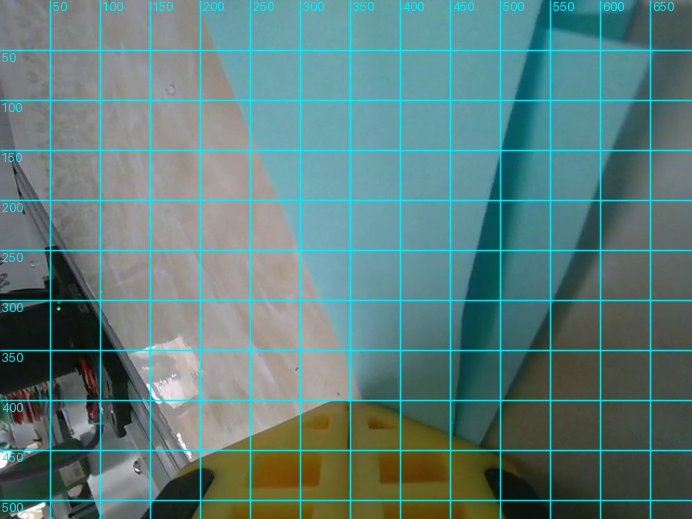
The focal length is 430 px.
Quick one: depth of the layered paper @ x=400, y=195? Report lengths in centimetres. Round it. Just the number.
8
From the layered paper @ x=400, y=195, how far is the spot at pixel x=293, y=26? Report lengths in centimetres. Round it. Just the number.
4
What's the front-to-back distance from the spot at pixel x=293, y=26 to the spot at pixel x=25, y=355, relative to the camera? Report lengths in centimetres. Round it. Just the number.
23
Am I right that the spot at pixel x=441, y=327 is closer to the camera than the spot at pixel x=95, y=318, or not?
Yes.
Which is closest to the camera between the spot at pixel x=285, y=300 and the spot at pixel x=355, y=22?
spot at pixel x=355, y=22
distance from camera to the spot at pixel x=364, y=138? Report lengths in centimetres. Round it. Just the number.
8
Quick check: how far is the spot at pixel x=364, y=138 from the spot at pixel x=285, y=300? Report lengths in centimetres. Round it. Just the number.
5
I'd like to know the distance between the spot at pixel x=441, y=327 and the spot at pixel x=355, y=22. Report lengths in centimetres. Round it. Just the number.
5
